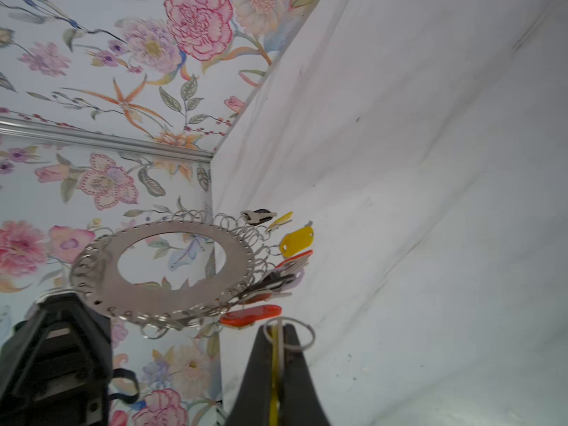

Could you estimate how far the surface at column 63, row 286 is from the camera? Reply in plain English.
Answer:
The z-distance from the camera to the surface at column 63, row 286 is 585 millimetres.
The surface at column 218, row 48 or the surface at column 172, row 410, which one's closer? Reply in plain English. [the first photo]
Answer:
Between the surface at column 172, row 410 and the surface at column 218, row 48, the lens is nearest to the surface at column 218, row 48.
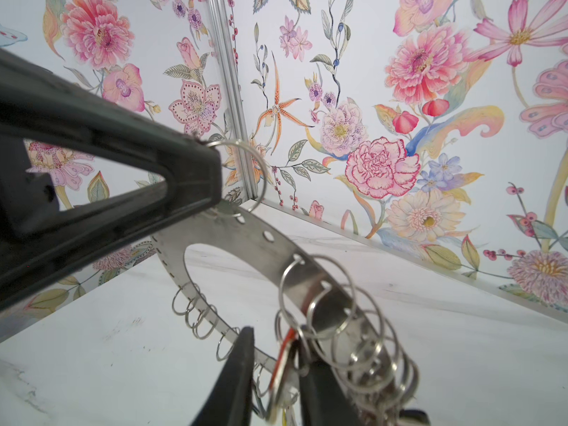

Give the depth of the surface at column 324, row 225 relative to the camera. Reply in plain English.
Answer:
The surface at column 324, row 225 is at a depth of 682 millimetres.
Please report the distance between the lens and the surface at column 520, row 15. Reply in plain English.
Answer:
The surface at column 520, row 15 sits 315 millimetres from the camera.
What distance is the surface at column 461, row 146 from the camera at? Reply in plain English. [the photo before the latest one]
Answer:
The camera is separated from the surface at column 461, row 146 by 227 millimetres.
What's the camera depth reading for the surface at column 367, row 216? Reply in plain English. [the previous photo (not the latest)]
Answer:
The estimated depth of the surface at column 367, row 216 from the camera is 307 millimetres.
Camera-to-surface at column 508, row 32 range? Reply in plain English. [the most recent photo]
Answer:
The surface at column 508, row 32 sits 328 millimetres from the camera.
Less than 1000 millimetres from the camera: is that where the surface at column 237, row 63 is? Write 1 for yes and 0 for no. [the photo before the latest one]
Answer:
1
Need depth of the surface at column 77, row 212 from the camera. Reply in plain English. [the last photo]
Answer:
The surface at column 77, row 212 sits 71 millimetres from the camera.
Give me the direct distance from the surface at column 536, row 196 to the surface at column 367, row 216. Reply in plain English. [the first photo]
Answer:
The segment joining the surface at column 536, row 196 and the surface at column 367, row 216 has a length of 147 millimetres.
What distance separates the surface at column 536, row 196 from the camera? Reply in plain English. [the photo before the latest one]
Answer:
The surface at column 536, row 196 lies at roughly 189 millimetres from the camera.
